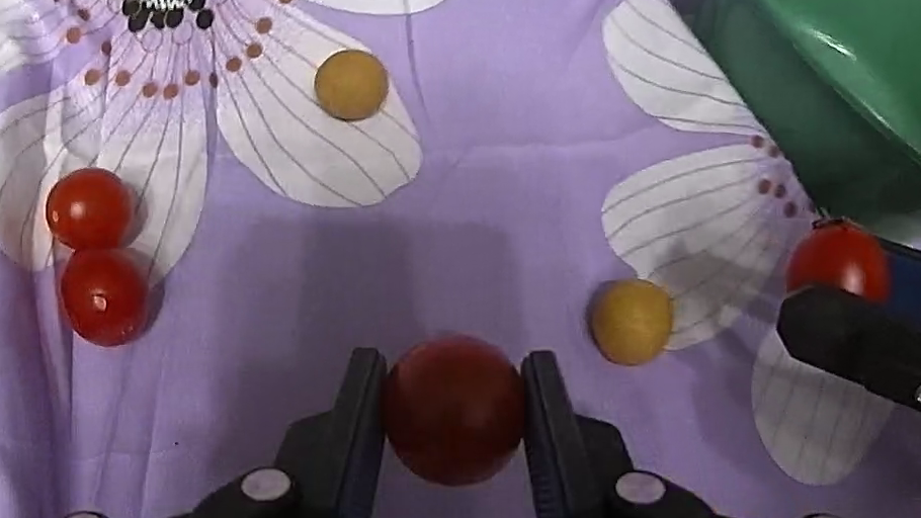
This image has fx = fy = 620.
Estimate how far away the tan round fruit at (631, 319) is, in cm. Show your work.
Actual size ≈ 2.7 cm
Endpoints: (631, 279), (631, 364)
Size in the image = 364 − 279 = 85 px
Depth = focal length × actual size / size in the image = 620 × 2.7 / 85 = 19.7 cm
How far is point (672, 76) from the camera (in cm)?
25.0
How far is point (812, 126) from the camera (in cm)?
21.5
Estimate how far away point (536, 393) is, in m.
0.102
